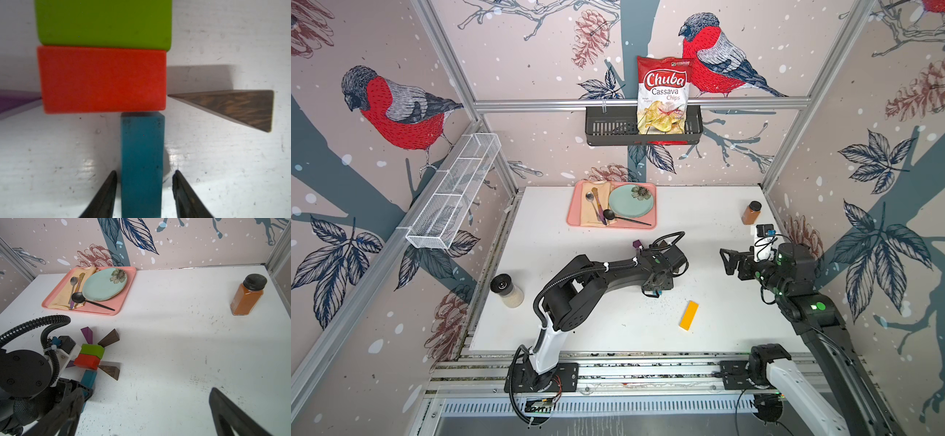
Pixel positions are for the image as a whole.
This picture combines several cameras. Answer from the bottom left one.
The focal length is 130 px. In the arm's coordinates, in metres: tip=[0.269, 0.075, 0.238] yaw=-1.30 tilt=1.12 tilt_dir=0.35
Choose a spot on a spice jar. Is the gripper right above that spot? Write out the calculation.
Spice jar: pixel (247, 298)
Spot straight below the gripper: (163, 415)
Offset right in the image ≈ 0.229 m
Offset up in the image ≈ 0.222 m
Image right, in the arm's axes = (cos(yaw), sin(yaw)) = (cos(-1.30), sin(-1.30)) = (0.267, -0.964)
Image up, in the arm's axes = (-sin(yaw), cos(yaw)) = (0.964, 0.267)
Move = offset right · image right + offset up · image up = 0.229 · (0.267, -0.964) + 0.222 · (0.964, 0.267) = (0.275, -0.161) m
New position = tip + move = (0.269, 0.075) + (0.275, -0.161) = (0.544, -0.086) m
Length of the move = √(0.275² + (-0.161)²) = 0.319 m
Lined up (within 0.02 m)? 0.319 ≥ 0.02, so no
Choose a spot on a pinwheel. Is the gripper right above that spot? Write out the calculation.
Pinwheel: pixel (90, 354)
Spot straight below the gripper: (163, 415)
Offset right in the image ≈ -0.193 m
Offset up in the image ≈ 0.128 m
Image right, in the arm's axes = (cos(yaw), sin(yaw)) = (cos(-1.30), sin(-1.30)) = (0.267, -0.964)
Image up, in the arm's axes = (-sin(yaw), cos(yaw)) = (0.964, 0.267)
Move = offset right · image right + offset up · image up = -0.193 · (0.267, -0.964) + 0.128 · (0.964, 0.267) = (0.072, 0.220) m
New position = tip + move = (0.269, 0.075) + (0.072, 0.220) = (0.341, 0.295) m
Length of the move = √(0.072² + 0.220²) = 0.231 m
Lined up (within 0.02 m)? 0.231 ≥ 0.02, so no
